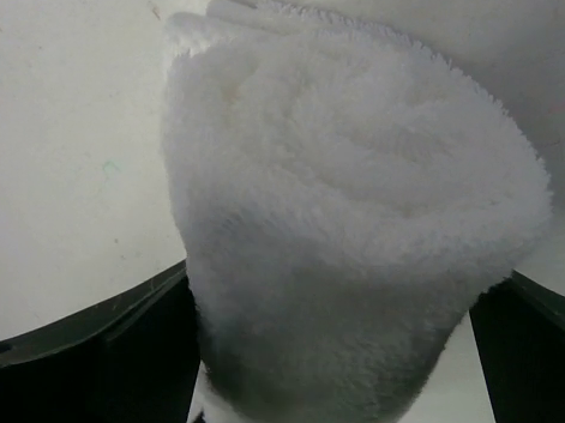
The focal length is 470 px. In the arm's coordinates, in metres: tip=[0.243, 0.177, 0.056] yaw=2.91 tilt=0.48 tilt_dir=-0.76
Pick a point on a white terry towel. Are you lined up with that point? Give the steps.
White terry towel: at (356, 191)
Spot straight below the gripper: (339, 264)
Offset right in the picture ≈ 0.012 m
Offset up in the picture ≈ 0.041 m
Picture right, in the arm's axes = (cos(yaw), sin(yaw)) = (cos(2.91), sin(2.91)) = (-0.973, 0.230)
Picture up, in the arm's axes = (-sin(yaw), cos(yaw)) = (-0.230, -0.973)
Move = offset right · picture right + offset up · picture up = 0.012 · (-0.973, 0.230) + 0.041 · (-0.230, -0.973) = (-0.021, -0.037) m
Target = tip + move = (0.243, 0.177) + (-0.021, -0.037) = (0.222, 0.140) m
Length of the move = √((-0.021)² + (-0.037)²) = 0.043 m
Lined up (within 0.02 m)? 0.043 ≥ 0.02, so no
